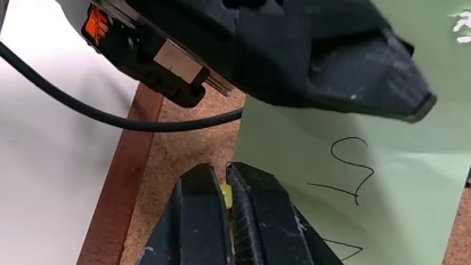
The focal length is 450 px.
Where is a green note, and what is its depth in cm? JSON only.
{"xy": [387, 207], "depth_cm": 10.4}
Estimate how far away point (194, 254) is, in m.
0.066
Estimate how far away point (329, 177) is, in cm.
11.4
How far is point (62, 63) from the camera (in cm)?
31.3
